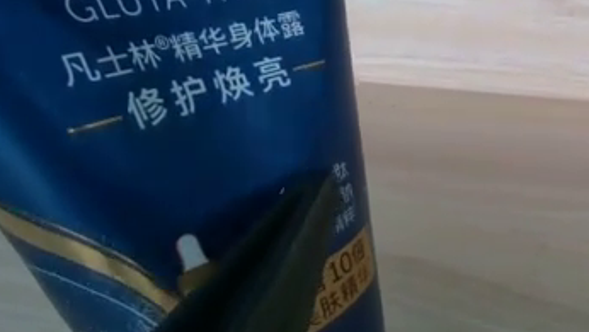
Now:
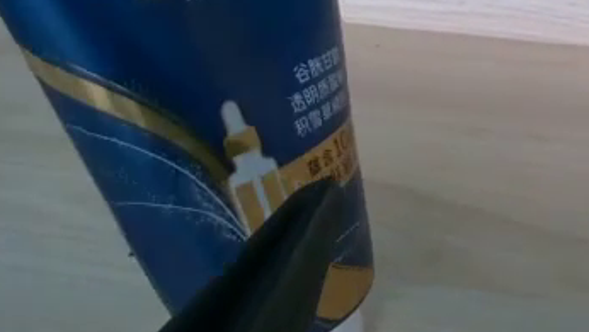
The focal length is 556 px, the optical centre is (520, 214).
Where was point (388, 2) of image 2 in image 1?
[403, 61]
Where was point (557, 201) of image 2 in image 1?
[582, 276]
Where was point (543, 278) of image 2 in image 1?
out of view
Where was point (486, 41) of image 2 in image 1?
[501, 99]
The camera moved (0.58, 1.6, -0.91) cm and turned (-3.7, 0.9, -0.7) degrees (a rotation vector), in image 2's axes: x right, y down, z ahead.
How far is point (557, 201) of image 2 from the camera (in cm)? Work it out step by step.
Same point in image 1: (582, 276)
Lens distortion: small
Corrected for the turn = (582, 276) rotated by (3.7, -0.9, 0.7) degrees = (572, 240)
Disparity in y = 240 - 201 = 39 px
Pixels from centre = 240 - 214 = 26 px
Depth = (focal length * move down - pixels from centre * move ahead) / disparity = (556 * 1.6 - 26 * (-0.91)) / 39 = (889.6 - (-23.66)) / 39 = 913.26 / 39 = 23.4 cm
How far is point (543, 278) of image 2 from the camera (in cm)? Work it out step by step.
Same point in image 1: out of view, so can't triangulate
Depth: about 19.7 cm
